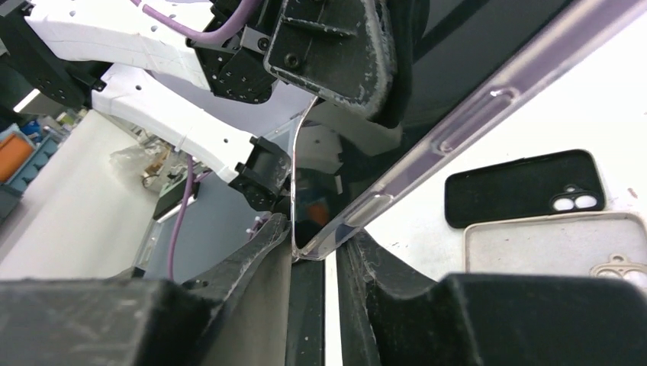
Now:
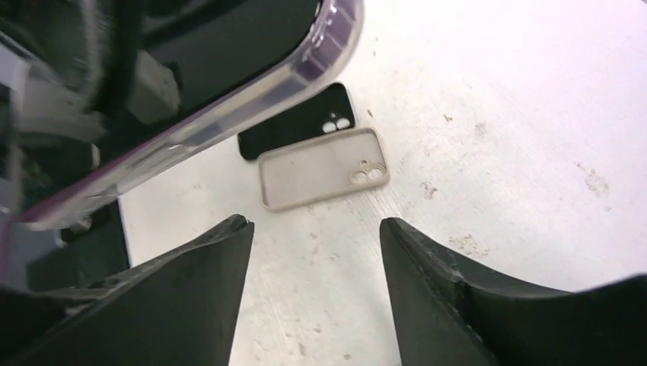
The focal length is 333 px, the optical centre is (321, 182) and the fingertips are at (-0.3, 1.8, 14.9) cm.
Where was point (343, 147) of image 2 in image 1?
[585, 233]
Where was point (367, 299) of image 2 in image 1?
out of view
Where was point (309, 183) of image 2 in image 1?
[528, 268]
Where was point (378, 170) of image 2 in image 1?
[641, 274]
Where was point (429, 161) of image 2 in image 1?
out of view
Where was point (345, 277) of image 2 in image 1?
out of view
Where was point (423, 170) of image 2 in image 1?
out of view
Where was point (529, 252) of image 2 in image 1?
out of view
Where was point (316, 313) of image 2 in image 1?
out of view
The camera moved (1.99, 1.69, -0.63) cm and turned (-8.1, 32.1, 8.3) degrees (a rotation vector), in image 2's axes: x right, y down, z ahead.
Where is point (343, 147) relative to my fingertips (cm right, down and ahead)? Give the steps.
Match in image 1: (585, 233)
Lens distortion: small, but there's too little parallax to triangulate reliably
Depth ≈ 40.1 cm
Right of the camera = (x - centre x) * depth / focal length = (343 - 321) * 40.1 / 333 = 2.6 cm
Down from the camera = (y - centre y) * depth / focal length = (147 - 182) * 40.1 / 333 = -4.2 cm
Offset = (right, down, depth) - fingertips = (2.6, -4.2, 40.1) - (-0.3, 1.8, 14.9) = (2.9, -6.0, 25.2) cm
Between the fingers? no
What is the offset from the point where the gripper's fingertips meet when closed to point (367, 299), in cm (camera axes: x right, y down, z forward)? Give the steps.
Match in image 1: out of view, so can't triangulate
Depth ≈ 32.8 cm
Right of the camera = (x - centre x) * depth / focal length = (367 - 321) * 32.8 / 333 = 4.5 cm
Down from the camera = (y - centre y) * depth / focal length = (299 - 182) * 32.8 / 333 = 11.5 cm
Offset = (right, down, depth) - fingertips = (4.5, 11.5, 32.8) - (-0.3, 1.8, 14.9) = (4.8, 9.7, 17.9) cm
Between the fingers? no
